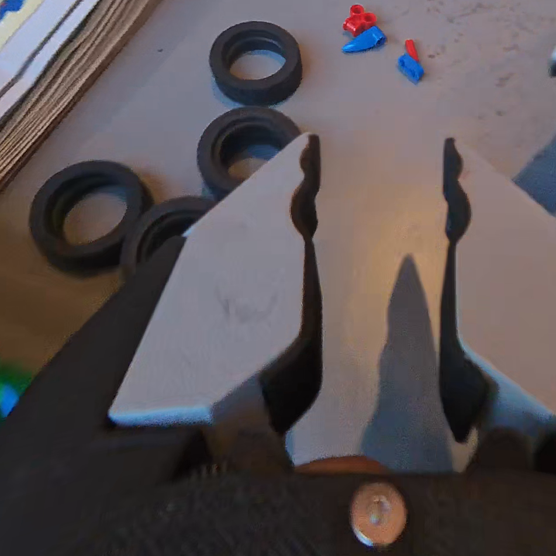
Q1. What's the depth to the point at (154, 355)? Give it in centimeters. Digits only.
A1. 8.0

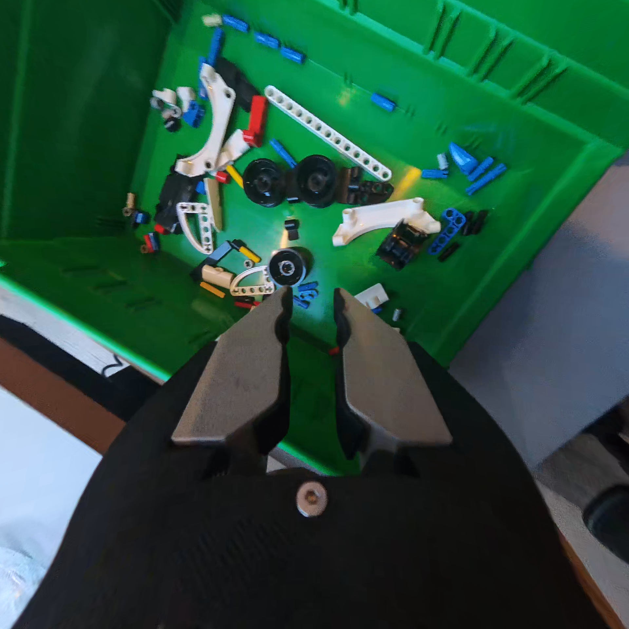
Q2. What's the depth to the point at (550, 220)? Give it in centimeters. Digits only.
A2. 13.6

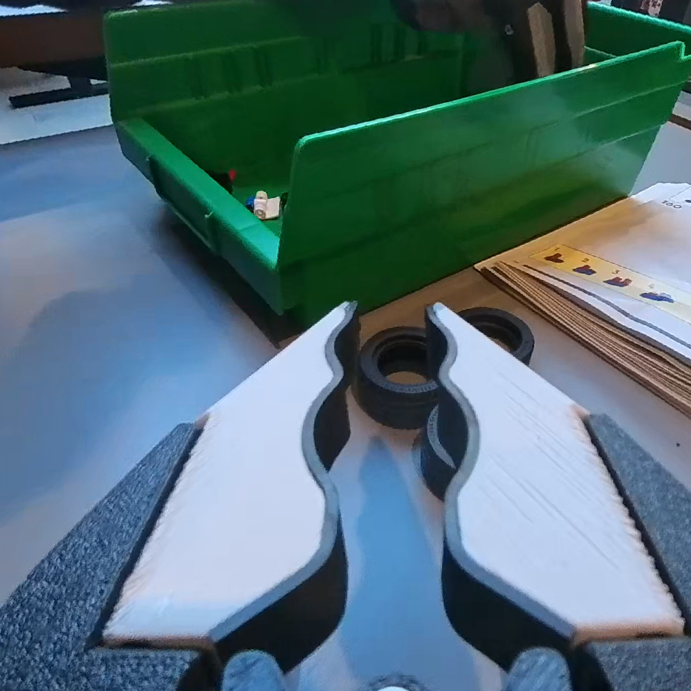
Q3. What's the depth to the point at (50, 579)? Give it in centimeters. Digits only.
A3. 7.1

